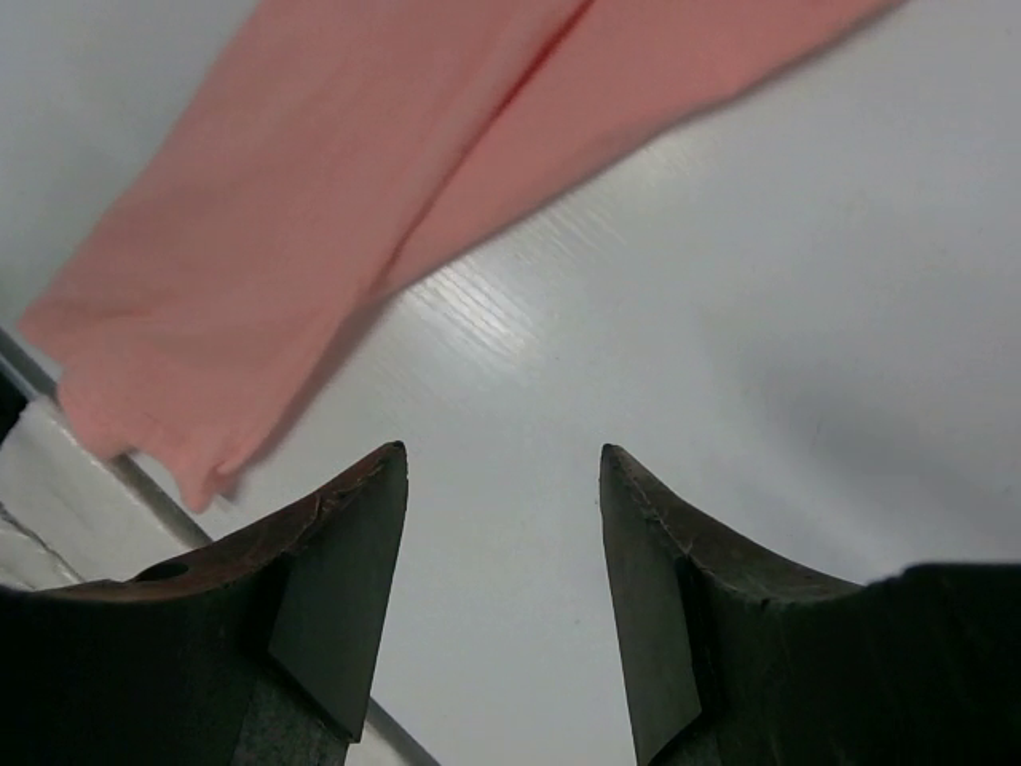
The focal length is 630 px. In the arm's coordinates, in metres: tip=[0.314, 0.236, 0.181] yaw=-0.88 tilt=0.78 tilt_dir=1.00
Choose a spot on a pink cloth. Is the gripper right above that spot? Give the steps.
Pink cloth: at (359, 136)
Spot straight below the gripper: (613, 373)
Error right in the image ~ -0.130 m
Error up in the image ~ 0.117 m
Image right, in the arm's axes = (cos(yaw), sin(yaw)) = (cos(-0.88), sin(-0.88)) = (0.637, -0.771)
Image up, in the arm's axes = (-sin(yaw), cos(yaw)) = (0.771, 0.637)
Move = error right * image right + error up * image up = -0.130 * (0.637, -0.771) + 0.117 * (0.771, 0.637) = (0.007, 0.175) m
Target = tip + move = (0.314, 0.236) + (0.007, 0.175) = (0.321, 0.411) m
Length of the move = sqrt(0.007**2 + 0.175**2) = 0.175 m
Lined up (within 0.02 m)? 0.175 >= 0.02, so no
